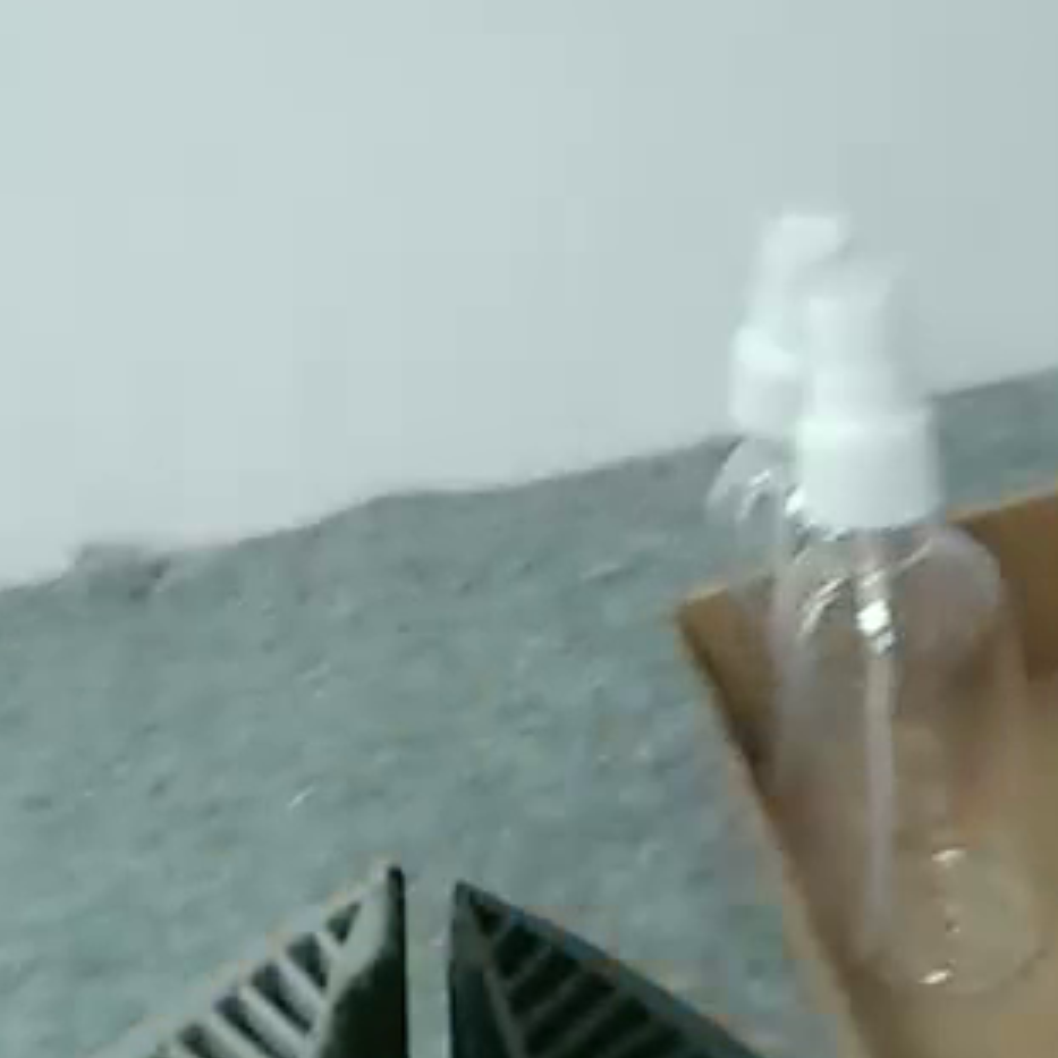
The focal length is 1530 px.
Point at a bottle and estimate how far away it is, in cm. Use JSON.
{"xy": [899, 668], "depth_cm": 26.5}
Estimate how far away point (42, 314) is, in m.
0.48
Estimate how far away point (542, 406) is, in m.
0.50
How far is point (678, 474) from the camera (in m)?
0.49
